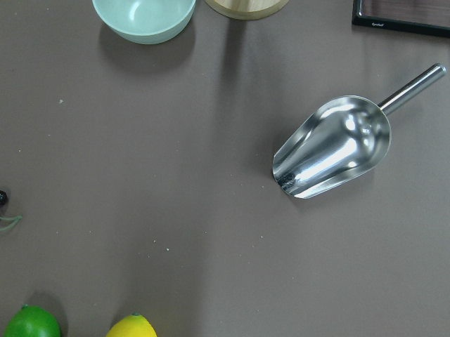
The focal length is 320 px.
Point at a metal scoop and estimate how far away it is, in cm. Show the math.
Pixel: (342, 140)
Endpoints: (344, 96), (380, 160)
Span in the image = √((380 - 344)² + (160 - 96)²) = 73 px
Actual span ≈ 8.8 cm
Distance = focal length × actual span / span in the image = 320 × 8.8 / 73 = 38.6 cm
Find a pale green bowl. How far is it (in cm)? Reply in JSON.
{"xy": [143, 21], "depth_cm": 46.0}
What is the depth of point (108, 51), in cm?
45.5
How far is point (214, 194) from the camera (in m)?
0.42
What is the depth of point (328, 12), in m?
0.47
